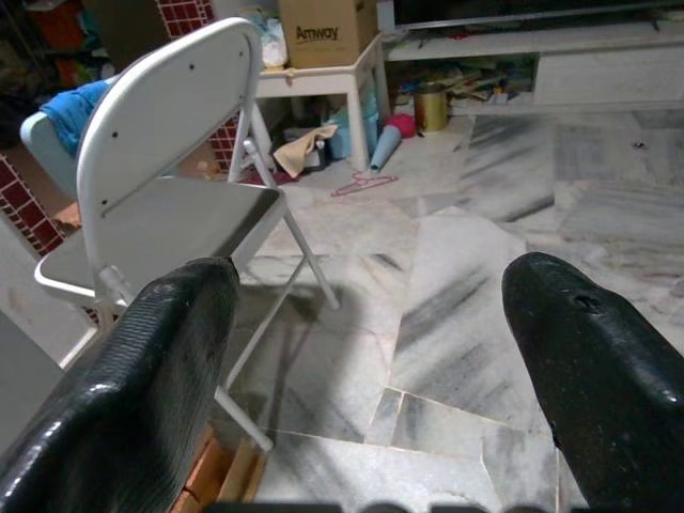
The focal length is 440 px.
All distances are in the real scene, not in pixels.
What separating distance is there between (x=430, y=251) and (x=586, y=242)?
0.420 metres

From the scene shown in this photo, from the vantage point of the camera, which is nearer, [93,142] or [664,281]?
[93,142]

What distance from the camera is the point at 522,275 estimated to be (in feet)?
0.313

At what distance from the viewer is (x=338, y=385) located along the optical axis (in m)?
0.963

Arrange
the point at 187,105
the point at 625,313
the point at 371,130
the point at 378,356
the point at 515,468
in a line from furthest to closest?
the point at 371,130 → the point at 378,356 → the point at 515,468 → the point at 187,105 → the point at 625,313

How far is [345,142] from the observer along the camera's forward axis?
170.0 centimetres

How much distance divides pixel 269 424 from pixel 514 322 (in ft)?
2.985

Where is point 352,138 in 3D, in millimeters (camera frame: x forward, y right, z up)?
(1615, 17, 424)

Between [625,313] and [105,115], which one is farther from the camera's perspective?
[105,115]

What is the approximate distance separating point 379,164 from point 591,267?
0.820 meters

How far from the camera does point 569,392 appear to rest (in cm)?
7.5

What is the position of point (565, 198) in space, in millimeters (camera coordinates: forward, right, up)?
(1357, 677, 171)

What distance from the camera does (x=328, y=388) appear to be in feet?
3.151

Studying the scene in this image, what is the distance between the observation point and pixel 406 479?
2.609ft

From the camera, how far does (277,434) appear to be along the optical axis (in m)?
0.897

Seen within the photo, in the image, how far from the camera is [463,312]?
1.064 m

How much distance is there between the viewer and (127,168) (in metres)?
0.581

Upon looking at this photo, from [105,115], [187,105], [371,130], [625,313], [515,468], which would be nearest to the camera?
[625,313]

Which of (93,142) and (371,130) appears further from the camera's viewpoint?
(371,130)

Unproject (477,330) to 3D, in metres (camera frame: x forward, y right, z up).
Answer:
(1.019, 0.301, -0.180)

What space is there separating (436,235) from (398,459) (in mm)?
678

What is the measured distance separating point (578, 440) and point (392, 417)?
0.869m

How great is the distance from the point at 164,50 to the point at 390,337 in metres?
0.751
